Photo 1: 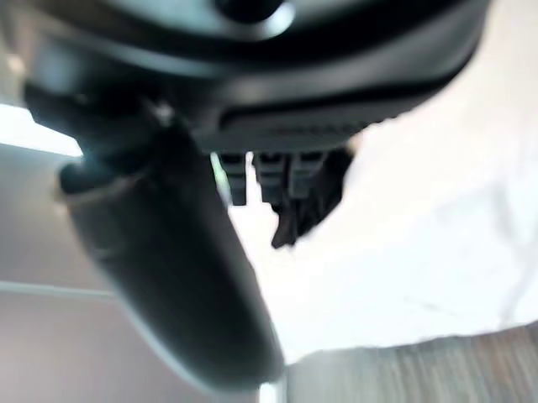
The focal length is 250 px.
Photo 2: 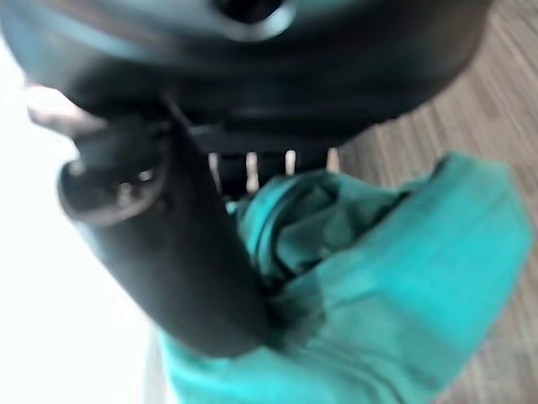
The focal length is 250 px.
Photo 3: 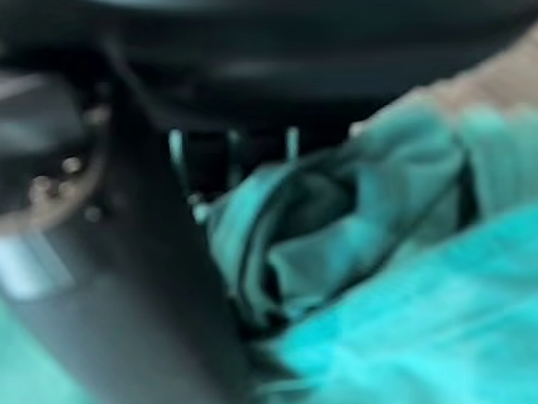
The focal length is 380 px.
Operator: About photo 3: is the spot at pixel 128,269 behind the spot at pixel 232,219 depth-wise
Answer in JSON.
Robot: {"answer": false}
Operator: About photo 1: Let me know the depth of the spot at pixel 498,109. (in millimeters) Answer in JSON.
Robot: {"answer_mm": 148}
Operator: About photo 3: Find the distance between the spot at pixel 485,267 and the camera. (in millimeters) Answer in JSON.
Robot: {"answer_mm": 108}
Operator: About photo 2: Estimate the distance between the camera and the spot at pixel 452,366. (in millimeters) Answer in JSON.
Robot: {"answer_mm": 105}
